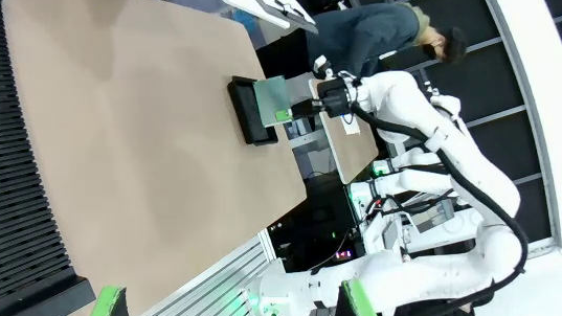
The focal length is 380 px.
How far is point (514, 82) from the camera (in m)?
3.534
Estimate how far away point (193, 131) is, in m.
0.779
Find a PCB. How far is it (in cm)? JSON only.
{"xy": [272, 99], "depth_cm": 96.0}
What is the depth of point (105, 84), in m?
0.610
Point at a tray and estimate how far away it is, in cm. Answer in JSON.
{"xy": [245, 116], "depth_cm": 94.0}
